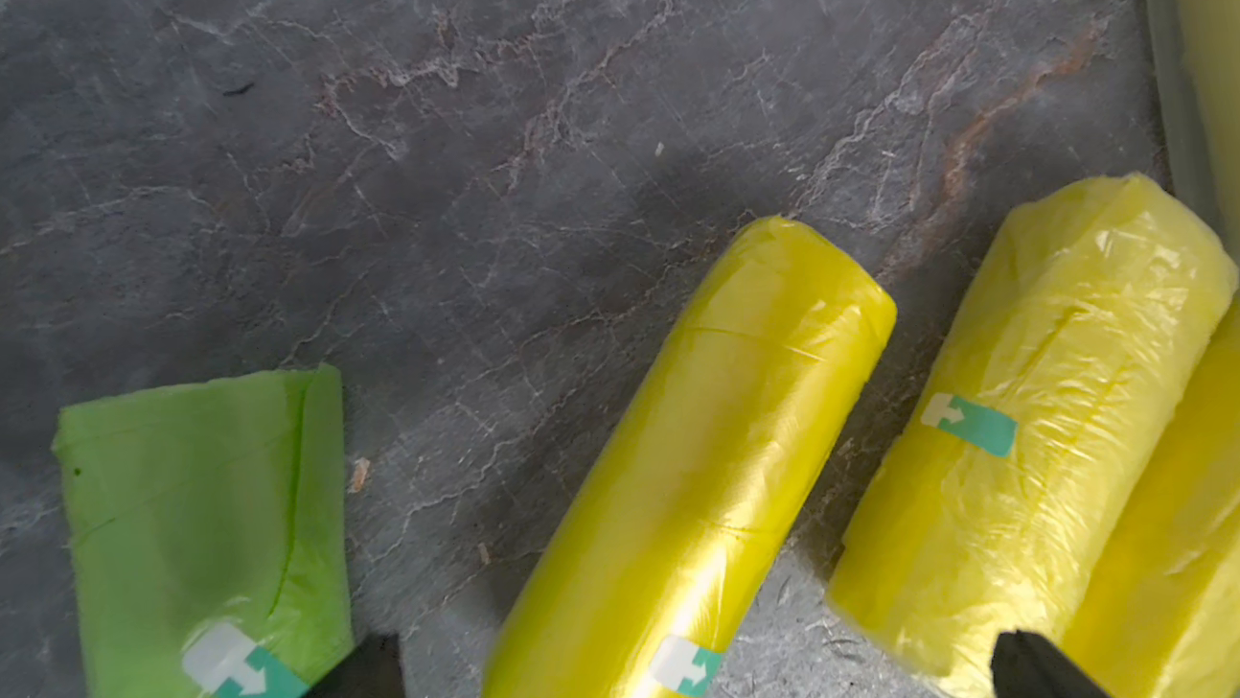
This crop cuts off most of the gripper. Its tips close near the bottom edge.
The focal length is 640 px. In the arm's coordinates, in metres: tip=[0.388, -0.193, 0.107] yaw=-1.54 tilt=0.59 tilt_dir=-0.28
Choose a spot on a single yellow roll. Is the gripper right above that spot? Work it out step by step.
Single yellow roll: at (689, 500)
Spot straight below the gripper: (646, 579)
Error right in the picture ≈ 0.009 m
Error up in the picture ≈ 0.016 m
Picture right, in the arm's axes = (cos(yaw), sin(yaw)) = (cos(-1.54), sin(-1.54)) = (0.031, -1.000)
Picture up, in the arm's axes = (-sin(yaw), cos(yaw)) = (1.000, 0.031)
Move = error right * picture right + error up * picture up = 0.009 * (0.031, -1.000) + 0.016 * (1.000, 0.031) = (0.016, -0.009) m
New position = tip + move = (0.388, -0.193) + (0.016, -0.009) = (0.404, -0.202) m
Length of the move = sqrt(0.016^2 + (-0.009)^2) = 0.018 m
Lined up (within 0.02 m)? 0.018 < 0.02, so yes
